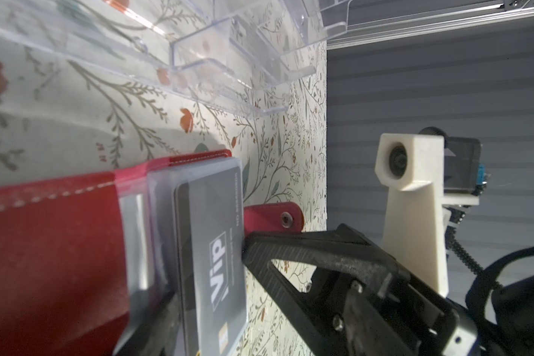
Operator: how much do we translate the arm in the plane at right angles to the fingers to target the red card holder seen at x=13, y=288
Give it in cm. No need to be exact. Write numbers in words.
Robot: left six centimetres, up four centimetres
